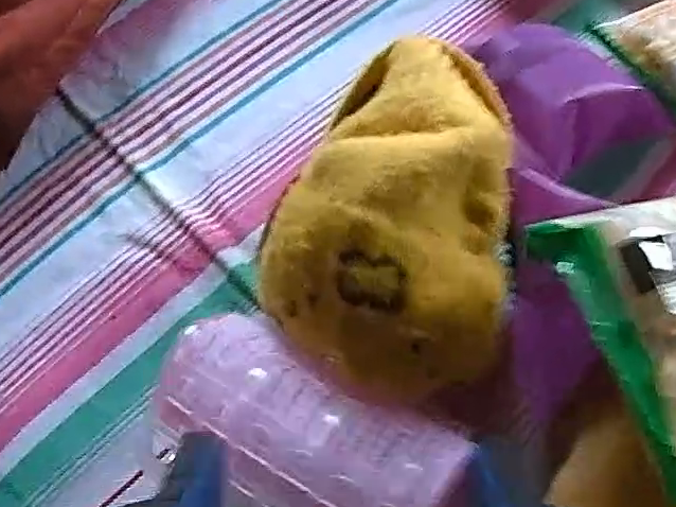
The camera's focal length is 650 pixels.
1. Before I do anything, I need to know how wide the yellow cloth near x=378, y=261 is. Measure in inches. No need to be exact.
2 inches.
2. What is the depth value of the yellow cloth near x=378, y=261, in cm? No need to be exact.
12 centimeters.
